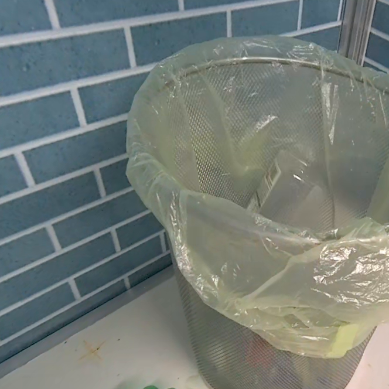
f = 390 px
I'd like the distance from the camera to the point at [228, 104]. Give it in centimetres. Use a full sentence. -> The range from the camera to the point at [228, 104] is 43.9 centimetres.
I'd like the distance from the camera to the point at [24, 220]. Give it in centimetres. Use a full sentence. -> The range from the camera to the point at [24, 220] is 48.2 centimetres.
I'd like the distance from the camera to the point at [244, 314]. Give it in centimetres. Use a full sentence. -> The range from the camera to the point at [244, 314] is 25.1 centimetres.
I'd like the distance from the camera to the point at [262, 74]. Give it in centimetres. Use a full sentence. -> The range from the camera to the point at [262, 74] is 43.5 centimetres.
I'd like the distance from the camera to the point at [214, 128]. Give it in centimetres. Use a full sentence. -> The range from the camera to the point at [214, 128] is 44.0 centimetres.
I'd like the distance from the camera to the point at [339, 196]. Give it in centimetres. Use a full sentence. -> The range from the camera to the point at [339, 196] is 46.2 centimetres.
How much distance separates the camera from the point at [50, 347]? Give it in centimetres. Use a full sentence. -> The point at [50, 347] has a depth from the camera of 54.0 centimetres.
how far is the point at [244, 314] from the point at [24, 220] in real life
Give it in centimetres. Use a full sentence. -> Taking depth into account, the point at [24, 220] and the point at [244, 314] are 30.4 centimetres apart.
